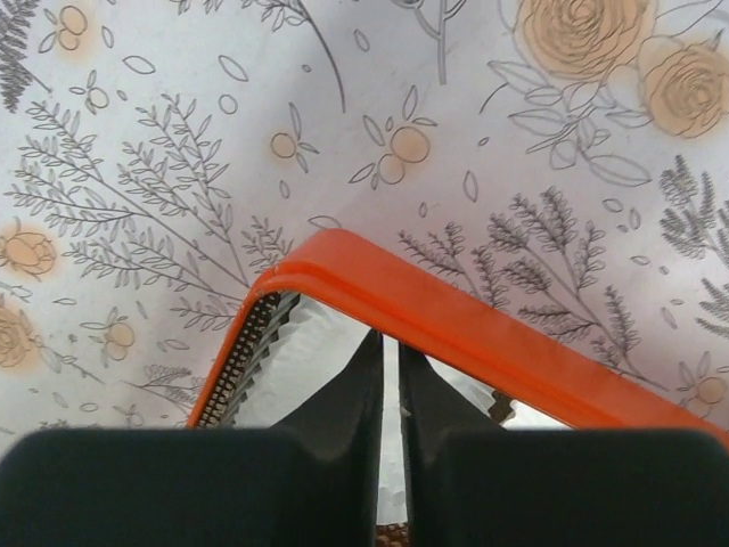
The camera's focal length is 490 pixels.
In the real scene, the cup at pixel (312, 353) and the spot at (35, 381) are separated by 11.6 centimetres, point to point.
The depth of the cup at pixel (312, 353) is 18.3 centimetres.
The camera sees the spot at (463, 309) at a depth of 14.9 centimetres.
From the viewpoint of this photo, the spot at (35, 381) is 20.5 centimetres away.
The scene depth at the spot at (701, 515) is 2.9 centimetres.
